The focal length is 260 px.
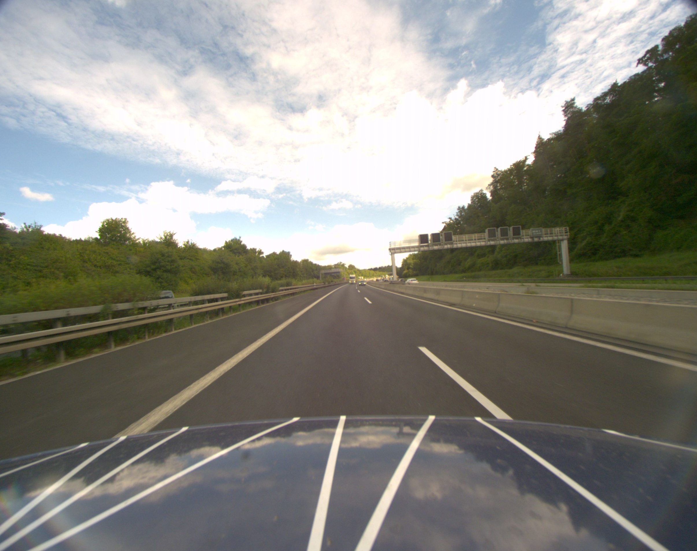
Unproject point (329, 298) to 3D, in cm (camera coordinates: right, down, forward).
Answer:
(-184, 220, 2502)

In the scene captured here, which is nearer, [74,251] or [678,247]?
[74,251]

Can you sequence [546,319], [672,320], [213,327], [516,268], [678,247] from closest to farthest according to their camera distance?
[672,320] < [546,319] < [213,327] < [678,247] < [516,268]

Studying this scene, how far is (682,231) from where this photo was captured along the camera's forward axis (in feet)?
121

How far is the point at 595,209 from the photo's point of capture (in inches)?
2237

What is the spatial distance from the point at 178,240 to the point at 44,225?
17481mm

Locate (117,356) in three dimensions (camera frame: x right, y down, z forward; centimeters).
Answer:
(-567, 199, 627)

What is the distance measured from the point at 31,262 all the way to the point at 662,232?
79.5 m

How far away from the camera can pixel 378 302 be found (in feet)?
60.6

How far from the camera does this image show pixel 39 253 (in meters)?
27.9

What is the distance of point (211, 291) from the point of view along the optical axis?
1404 centimetres

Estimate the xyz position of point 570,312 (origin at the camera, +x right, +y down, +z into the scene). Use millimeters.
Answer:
(6281, 1066, 7524)

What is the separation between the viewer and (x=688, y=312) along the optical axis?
6.11 meters

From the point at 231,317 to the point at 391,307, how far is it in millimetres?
9099

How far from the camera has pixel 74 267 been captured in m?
29.0

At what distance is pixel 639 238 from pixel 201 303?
196 feet

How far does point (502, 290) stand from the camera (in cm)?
1495

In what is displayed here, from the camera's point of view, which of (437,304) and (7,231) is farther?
(7,231)

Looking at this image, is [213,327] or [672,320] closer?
[672,320]

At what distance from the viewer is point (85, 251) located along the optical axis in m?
33.9

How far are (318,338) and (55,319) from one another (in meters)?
6.19

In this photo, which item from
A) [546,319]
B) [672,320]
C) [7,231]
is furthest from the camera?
[7,231]

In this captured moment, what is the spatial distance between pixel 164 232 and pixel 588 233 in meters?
81.9
